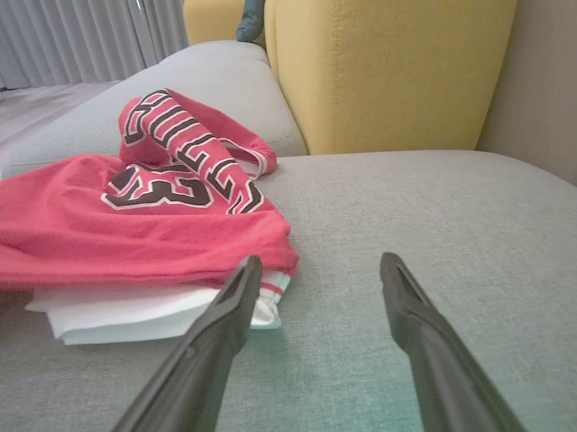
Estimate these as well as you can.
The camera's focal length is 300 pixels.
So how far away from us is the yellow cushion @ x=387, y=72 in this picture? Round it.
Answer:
45 centimeters.
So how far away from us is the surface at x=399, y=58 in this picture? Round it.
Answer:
44 centimeters.
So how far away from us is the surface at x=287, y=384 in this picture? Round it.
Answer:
14 centimeters.
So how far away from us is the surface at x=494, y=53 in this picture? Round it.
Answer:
44 centimeters.
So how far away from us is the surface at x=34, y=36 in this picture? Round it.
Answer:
309 centimeters.
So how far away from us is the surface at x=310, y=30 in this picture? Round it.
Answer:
52 centimeters.
